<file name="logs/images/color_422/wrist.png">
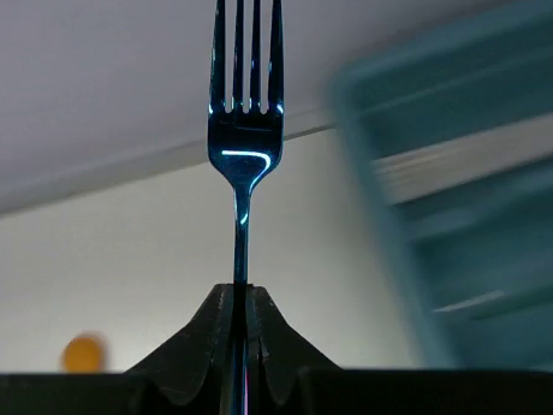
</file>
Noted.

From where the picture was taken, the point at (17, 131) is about 43 cm away.
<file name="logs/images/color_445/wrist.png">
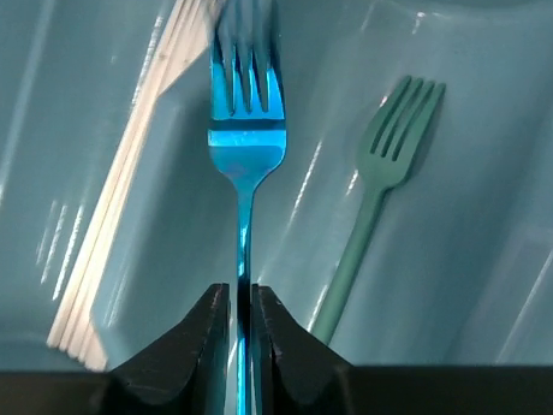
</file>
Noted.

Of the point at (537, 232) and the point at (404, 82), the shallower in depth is the point at (537, 232).
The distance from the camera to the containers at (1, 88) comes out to 22 cm.
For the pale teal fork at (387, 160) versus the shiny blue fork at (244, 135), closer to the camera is the shiny blue fork.
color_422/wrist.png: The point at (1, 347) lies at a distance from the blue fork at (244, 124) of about 41 cm.
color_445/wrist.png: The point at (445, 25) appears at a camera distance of 19 cm.
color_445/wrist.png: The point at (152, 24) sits 26 cm from the camera.
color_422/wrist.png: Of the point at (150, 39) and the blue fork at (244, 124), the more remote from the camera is the point at (150, 39).
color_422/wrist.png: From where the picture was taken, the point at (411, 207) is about 42 cm away.
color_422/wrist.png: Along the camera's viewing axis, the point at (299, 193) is 45 cm out.
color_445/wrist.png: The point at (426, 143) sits 20 cm from the camera.
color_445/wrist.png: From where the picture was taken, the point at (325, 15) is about 20 cm away.
